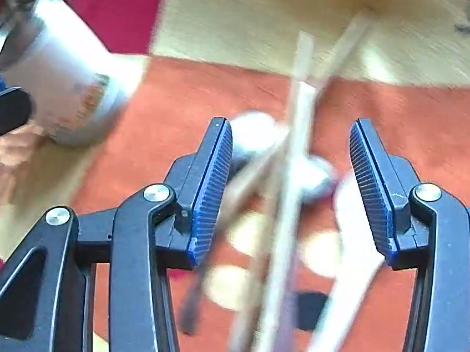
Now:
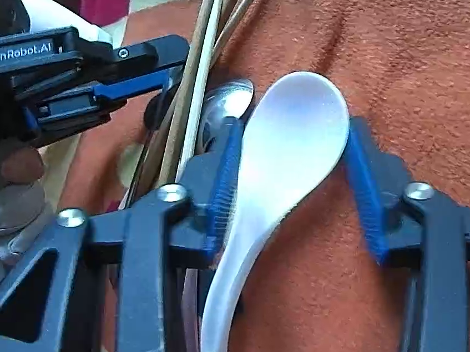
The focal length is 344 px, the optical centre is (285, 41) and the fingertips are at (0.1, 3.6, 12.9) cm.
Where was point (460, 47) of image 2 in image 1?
[466, 159]
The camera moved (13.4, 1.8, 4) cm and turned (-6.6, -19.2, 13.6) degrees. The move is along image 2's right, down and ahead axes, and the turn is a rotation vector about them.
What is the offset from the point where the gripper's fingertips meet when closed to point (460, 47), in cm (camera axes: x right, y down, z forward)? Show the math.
In image 1: (466, 159)
Lens distortion: too large to triangulate
Depth by eye ≈ 11.2 cm
Right of the camera ≈ 6.3 cm
Down from the camera ≈ 0.2 cm
From the fingertips = (right, down, depth) - fingertips = (6.3, 0.2, 11.2) - (0.1, 3.6, 12.9) = (6.2, -3.4, -1.7) cm
Is that point where the fingertips would close? no
